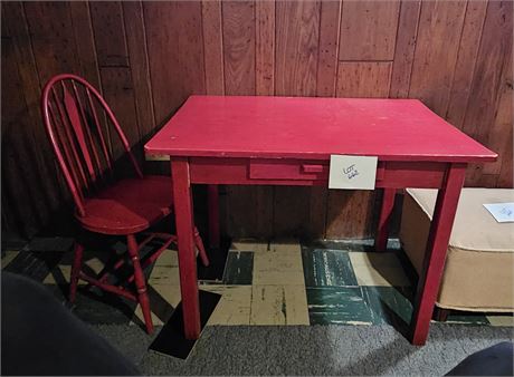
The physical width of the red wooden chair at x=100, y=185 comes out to 0.35 metres.
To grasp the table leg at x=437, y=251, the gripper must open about 0.06 metres.
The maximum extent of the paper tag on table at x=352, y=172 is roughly 0.13 metres.
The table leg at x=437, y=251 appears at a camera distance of 1.69 metres.
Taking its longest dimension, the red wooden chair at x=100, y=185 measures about 0.98 metres.
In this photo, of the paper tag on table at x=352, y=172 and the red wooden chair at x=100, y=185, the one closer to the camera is the paper tag on table.
